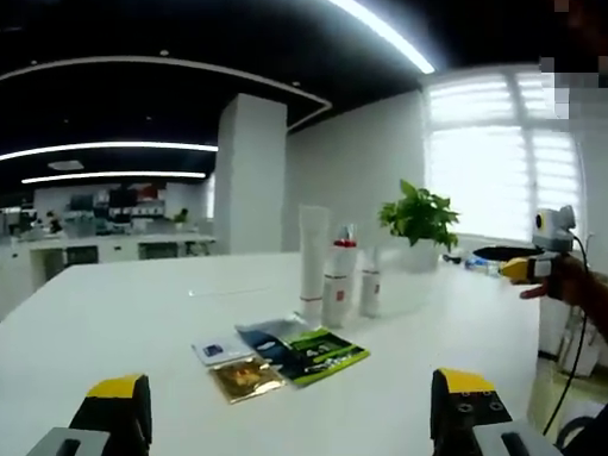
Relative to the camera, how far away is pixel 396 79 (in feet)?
8.37

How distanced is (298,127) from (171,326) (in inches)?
170.61

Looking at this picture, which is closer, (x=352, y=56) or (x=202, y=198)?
(x=352, y=56)

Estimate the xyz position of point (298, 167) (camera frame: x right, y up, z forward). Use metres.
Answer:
(-0.091, 1.028, 4.201)

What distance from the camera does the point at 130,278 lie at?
23.59 inches

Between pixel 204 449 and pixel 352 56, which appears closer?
pixel 204 449

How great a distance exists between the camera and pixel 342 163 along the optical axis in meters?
3.41

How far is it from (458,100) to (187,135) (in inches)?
167.19

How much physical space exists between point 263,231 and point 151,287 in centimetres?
251.4

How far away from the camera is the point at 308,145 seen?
13.100 ft

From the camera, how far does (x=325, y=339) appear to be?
324 millimetres

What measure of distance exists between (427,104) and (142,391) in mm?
3149

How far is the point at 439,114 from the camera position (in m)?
2.30

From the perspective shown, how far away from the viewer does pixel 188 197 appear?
5.21 m

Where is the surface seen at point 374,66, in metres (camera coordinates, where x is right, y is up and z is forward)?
(0.814, 1.864, 2.379)

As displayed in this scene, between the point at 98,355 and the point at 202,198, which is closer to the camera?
the point at 98,355

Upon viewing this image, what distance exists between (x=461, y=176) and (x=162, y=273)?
259.1 centimetres

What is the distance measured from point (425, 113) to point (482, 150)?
797 mm

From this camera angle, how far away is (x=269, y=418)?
0.17 meters

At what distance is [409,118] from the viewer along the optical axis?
2.58m

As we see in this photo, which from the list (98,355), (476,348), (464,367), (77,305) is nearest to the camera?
(98,355)

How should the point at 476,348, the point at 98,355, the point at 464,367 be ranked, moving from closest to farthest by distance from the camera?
the point at 98,355, the point at 464,367, the point at 476,348

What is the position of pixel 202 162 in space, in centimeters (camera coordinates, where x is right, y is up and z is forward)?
(-225.3, 154.1, 530.2)
